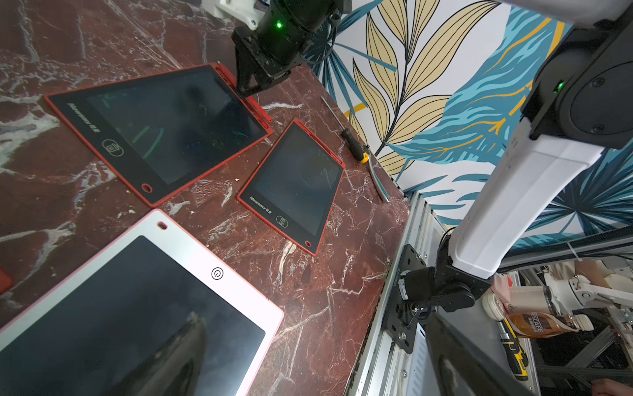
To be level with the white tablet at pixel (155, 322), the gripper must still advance 7.1 cm.
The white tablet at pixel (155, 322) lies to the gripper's left.
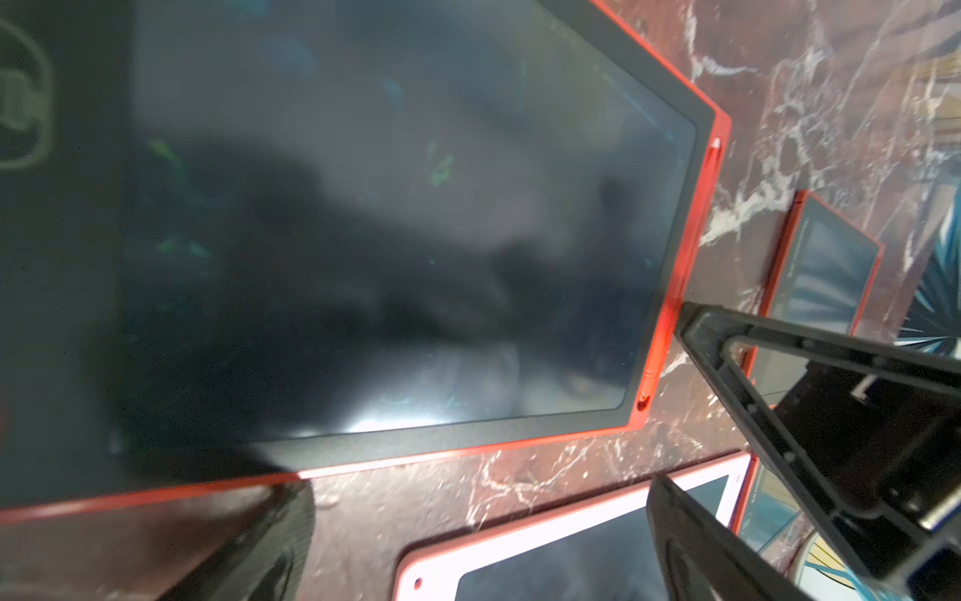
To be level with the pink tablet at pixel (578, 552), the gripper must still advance 3.4 cm.
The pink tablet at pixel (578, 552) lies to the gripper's right.
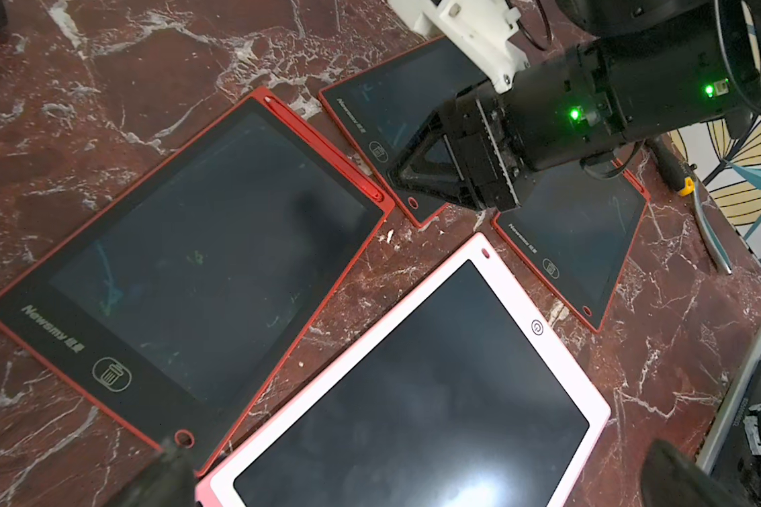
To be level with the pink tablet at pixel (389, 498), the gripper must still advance 11.6 cm.
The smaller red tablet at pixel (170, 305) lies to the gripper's left.
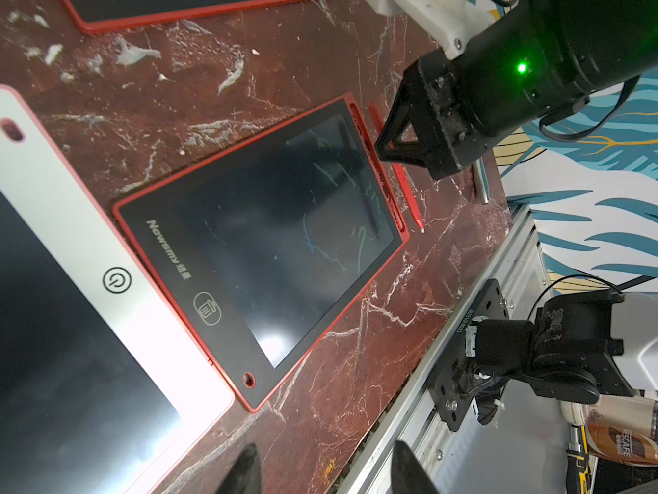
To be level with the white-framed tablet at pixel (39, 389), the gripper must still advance 4.7 cm.
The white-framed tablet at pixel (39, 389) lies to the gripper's left.
